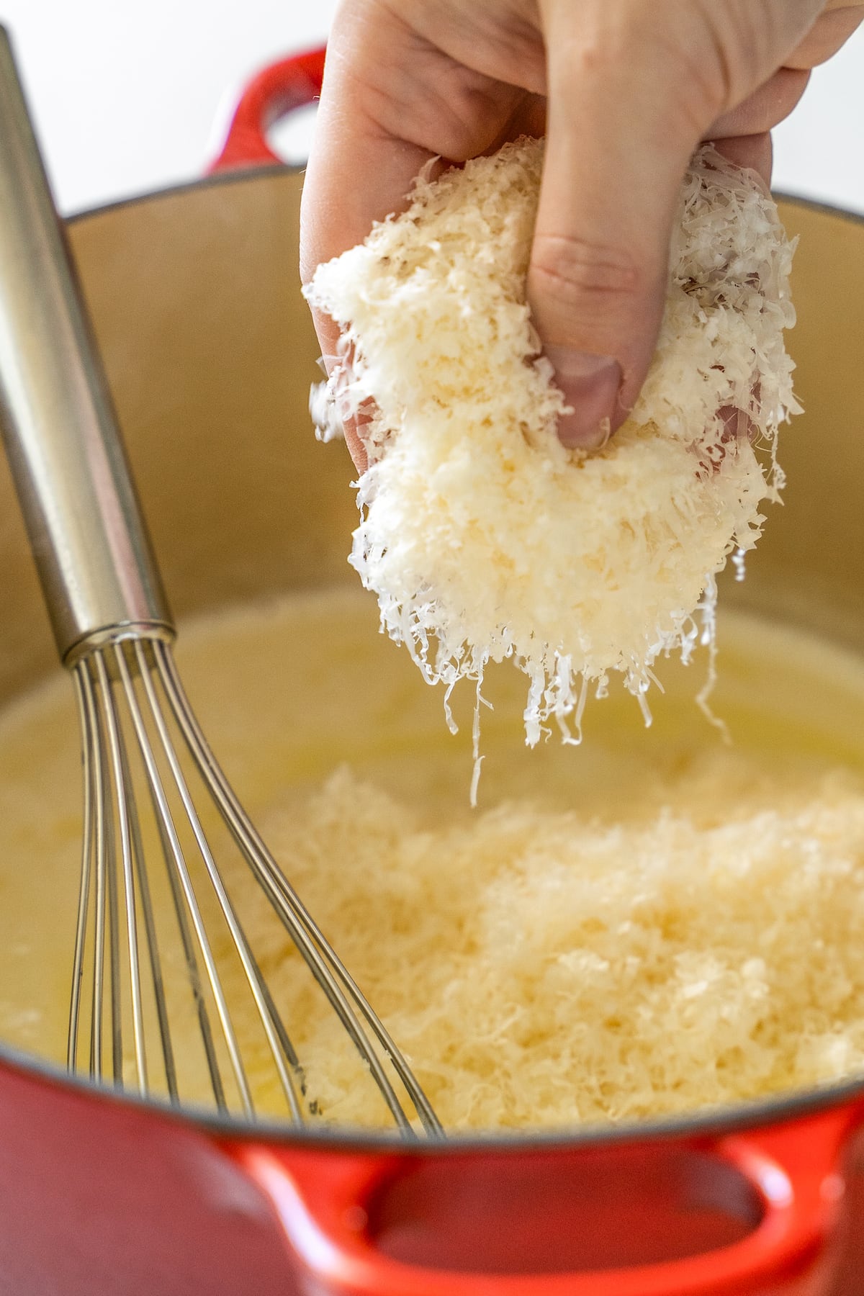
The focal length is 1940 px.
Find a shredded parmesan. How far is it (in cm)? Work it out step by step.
Pixel: (499, 450)
Edges: (530, 740), (541, 144)
Span in the image = √((541 − 530)² + (740 − 144)²) = 596 px
Real span ≈ 11.0 cm
Distance = focal length × real span ÷ span in the image = 1940 × 11.0 ÷ 596 = 35.8 cm
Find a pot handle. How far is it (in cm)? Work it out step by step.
Pixel: (268, 109)
Edges: (212, 174), (320, 48)
Span in the image = √((320 − 212)² + (174 − 48)²) = 166 px
Real span ≈ 4.3 cm
Distance = focal length × real span ÷ span in the image = 1940 × 4.3 ÷ 166 = 50.3 cm
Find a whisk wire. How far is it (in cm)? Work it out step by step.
Pixel: (293, 910)
Edges: (153, 646), (429, 1132)
Span in the image = √((429 − 153)² + (1132 − 646)²) = 559 px
Real span ≈ 11.3 cm
Distance = focal length × real span ÷ span in the image = 1940 × 11.3 ÷ 559 = 39.2 cm
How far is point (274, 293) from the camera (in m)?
0.526
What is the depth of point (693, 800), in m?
0.489
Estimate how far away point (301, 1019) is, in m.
0.419
